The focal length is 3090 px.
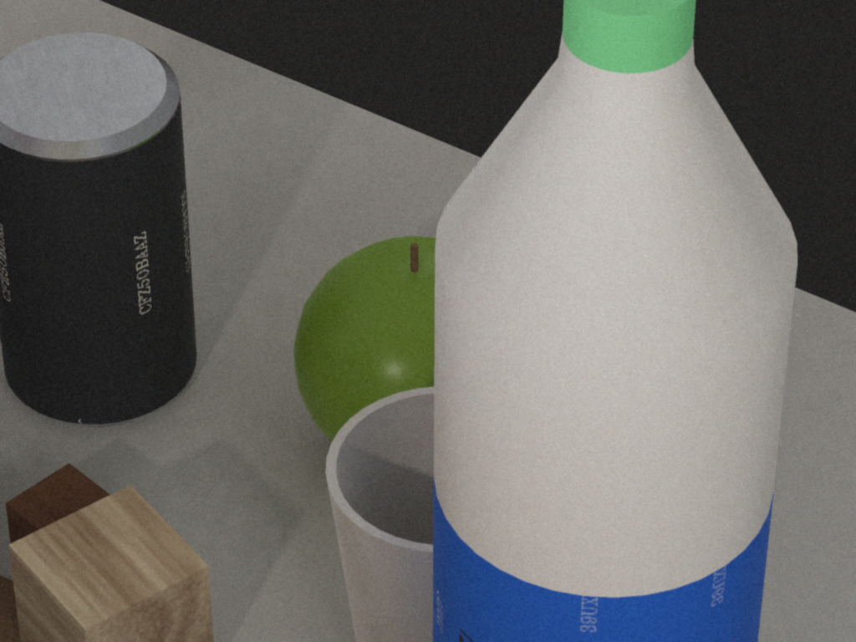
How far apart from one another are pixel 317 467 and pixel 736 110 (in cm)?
138.3

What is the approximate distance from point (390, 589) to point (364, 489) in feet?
0.147

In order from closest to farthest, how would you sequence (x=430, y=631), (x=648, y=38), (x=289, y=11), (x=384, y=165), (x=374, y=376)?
(x=648, y=38) < (x=430, y=631) < (x=374, y=376) < (x=384, y=165) < (x=289, y=11)

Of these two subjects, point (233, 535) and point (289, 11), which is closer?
point (233, 535)

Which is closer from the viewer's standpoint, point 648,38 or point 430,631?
point 648,38

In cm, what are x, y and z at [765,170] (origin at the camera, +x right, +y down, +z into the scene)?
(25.3, -11.3, 231.4)

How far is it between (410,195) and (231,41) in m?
1.317

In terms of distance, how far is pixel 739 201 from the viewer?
0.723 m

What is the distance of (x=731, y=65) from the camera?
2413 millimetres

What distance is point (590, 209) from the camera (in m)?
0.710

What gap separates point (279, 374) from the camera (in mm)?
1065

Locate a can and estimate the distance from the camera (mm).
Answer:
(94, 231), 984 mm

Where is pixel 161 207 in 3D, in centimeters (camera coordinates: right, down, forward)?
(-8.6, -3.6, 99.4)

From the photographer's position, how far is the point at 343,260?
1.013 m

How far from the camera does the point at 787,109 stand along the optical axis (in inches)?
93.35

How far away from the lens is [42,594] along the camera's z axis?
0.931 m

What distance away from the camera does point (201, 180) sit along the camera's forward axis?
114.6cm

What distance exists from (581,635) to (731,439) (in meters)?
0.069
